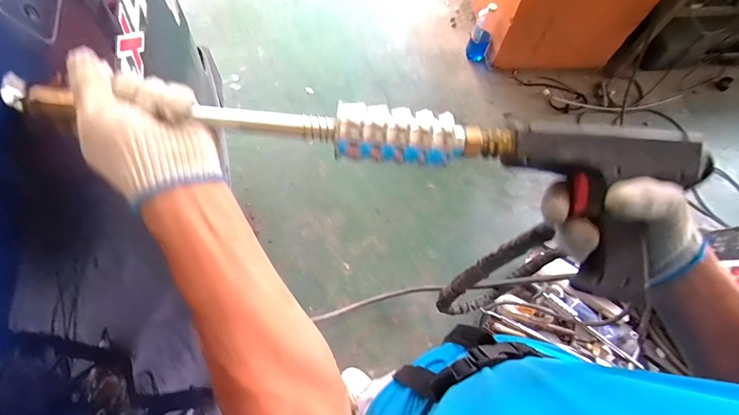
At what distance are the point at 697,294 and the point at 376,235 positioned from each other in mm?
1282

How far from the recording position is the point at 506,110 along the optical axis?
184.3 centimetres

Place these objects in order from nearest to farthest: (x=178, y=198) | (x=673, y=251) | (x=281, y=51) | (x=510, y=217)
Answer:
(x=178, y=198), (x=673, y=251), (x=510, y=217), (x=281, y=51)

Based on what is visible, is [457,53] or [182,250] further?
[457,53]

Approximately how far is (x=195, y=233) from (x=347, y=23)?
2.16 m

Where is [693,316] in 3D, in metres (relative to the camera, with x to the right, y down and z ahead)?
(0.299, 0.101, 0.349)

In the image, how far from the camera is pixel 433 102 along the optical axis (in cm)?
192.6

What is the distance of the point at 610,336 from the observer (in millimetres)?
1292

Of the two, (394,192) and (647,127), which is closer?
(394,192)

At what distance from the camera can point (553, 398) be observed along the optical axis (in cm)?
32.0

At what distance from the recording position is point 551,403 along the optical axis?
31.4 centimetres

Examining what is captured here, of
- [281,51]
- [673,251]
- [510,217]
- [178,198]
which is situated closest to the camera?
[178,198]

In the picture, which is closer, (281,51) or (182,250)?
(182,250)

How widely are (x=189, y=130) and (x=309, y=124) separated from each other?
0.09 m

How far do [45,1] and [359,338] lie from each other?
1303mm

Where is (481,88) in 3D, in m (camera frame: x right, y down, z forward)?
(0.569, -0.606, 1.936)

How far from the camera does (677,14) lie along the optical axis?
149.0 centimetres

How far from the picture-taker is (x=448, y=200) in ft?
5.20

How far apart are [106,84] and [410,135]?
0.24 metres

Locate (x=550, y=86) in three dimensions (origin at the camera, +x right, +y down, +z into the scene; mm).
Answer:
(907, -610, 1908)

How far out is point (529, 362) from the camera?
16.57 inches

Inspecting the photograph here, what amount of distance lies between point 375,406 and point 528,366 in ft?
0.89

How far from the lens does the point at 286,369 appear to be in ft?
0.95
